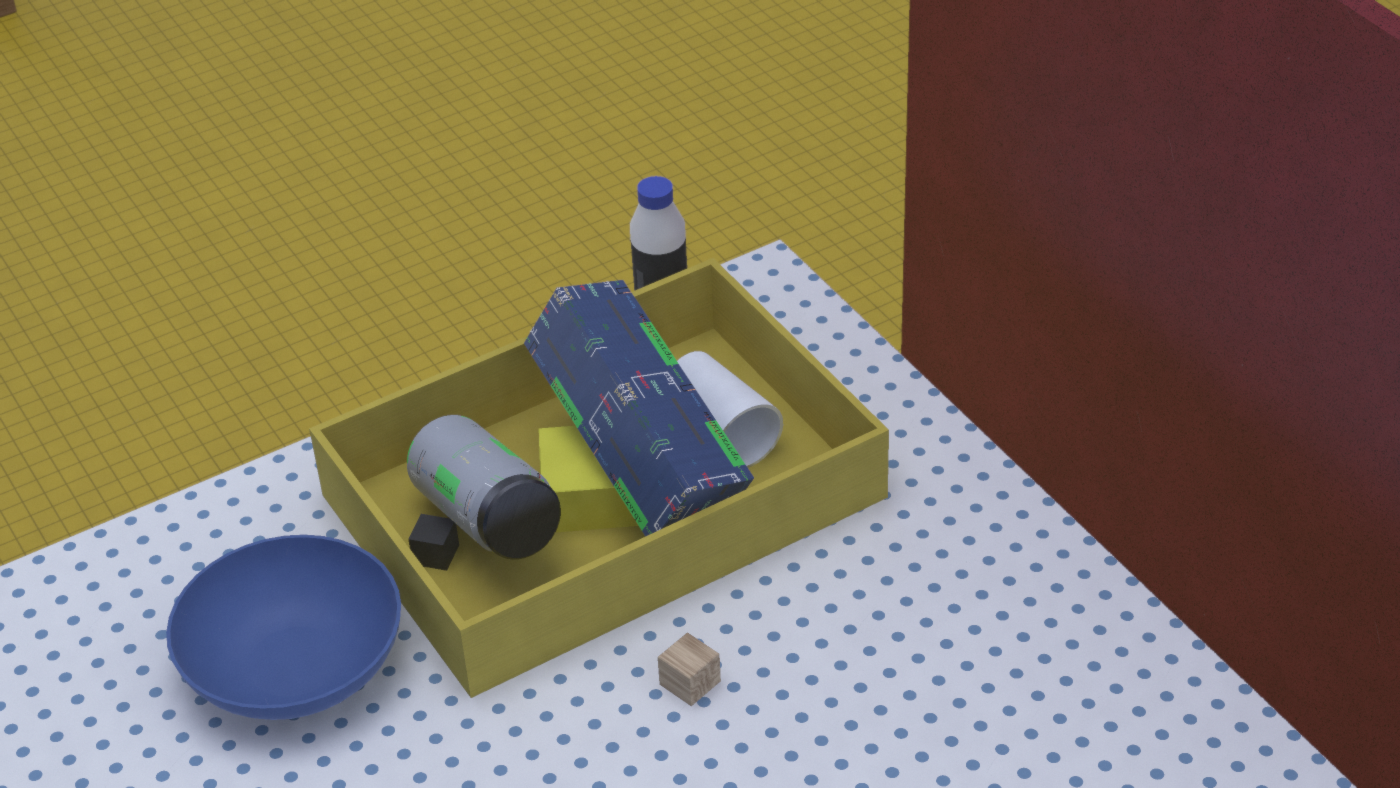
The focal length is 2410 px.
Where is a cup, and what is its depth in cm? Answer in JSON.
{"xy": [735, 407], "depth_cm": 193.1}
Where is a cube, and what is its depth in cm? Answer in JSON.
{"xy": [434, 541], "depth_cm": 188.1}
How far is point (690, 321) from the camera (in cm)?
208.0
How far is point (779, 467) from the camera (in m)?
1.969
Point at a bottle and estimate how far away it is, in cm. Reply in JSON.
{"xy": [656, 233], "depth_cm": 204.6}
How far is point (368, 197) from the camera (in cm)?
334.6
